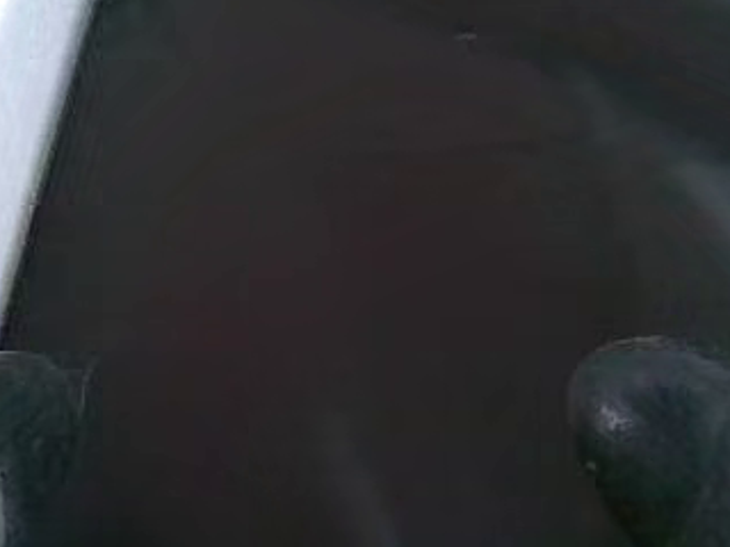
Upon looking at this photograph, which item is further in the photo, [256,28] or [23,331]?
[256,28]

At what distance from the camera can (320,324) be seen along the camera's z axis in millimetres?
130

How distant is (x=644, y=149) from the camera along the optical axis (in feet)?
0.516

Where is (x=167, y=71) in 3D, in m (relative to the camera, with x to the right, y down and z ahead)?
(-0.037, -0.038, 0.170)

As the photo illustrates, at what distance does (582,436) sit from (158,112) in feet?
0.329

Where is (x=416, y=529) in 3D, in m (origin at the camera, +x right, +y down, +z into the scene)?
(0.006, 0.030, 0.109)

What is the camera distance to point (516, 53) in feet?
0.574

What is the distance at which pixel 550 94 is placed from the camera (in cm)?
16.8

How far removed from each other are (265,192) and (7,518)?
0.085 metres

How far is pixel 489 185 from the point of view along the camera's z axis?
151 mm

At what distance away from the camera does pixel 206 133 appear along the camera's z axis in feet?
0.524

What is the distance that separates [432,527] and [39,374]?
50 millimetres

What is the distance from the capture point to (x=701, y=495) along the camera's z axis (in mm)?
78

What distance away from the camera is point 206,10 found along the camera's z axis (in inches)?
7.16

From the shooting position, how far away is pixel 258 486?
111 millimetres

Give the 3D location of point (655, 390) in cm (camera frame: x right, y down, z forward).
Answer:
(2.6, 1.1, 8.8)

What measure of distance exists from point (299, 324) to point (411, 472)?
0.092ft

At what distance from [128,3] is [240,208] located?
0.062 meters

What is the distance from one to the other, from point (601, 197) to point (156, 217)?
7.0 cm
